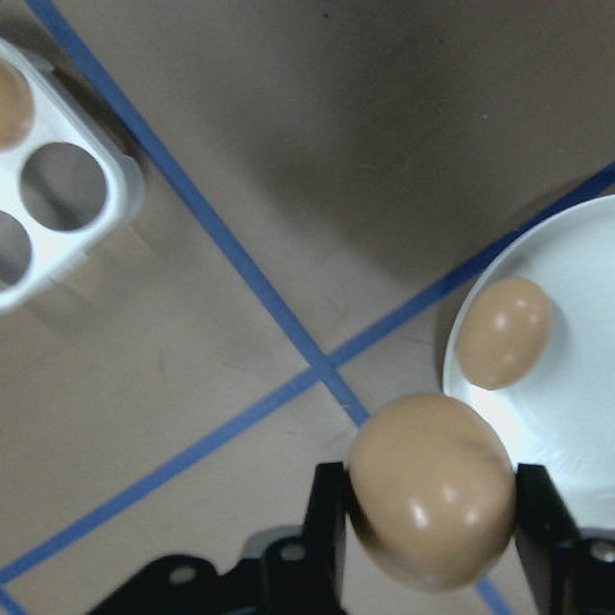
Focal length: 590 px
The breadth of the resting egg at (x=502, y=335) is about 0.043 m.
